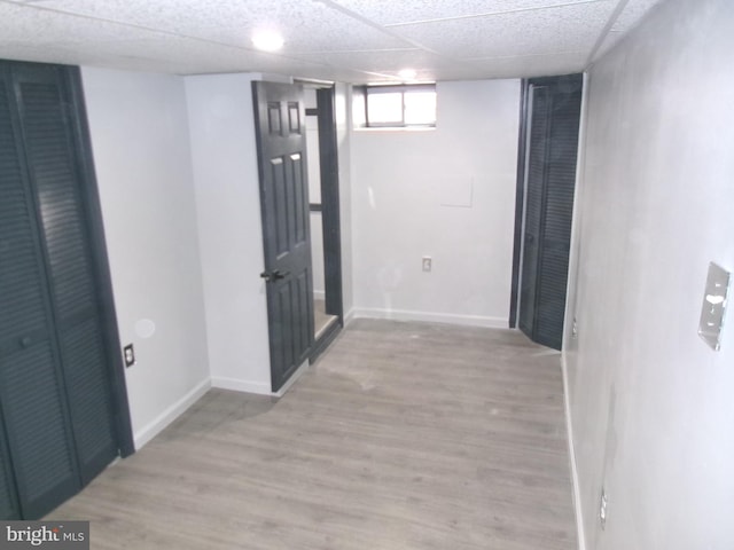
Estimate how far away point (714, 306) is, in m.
0.999
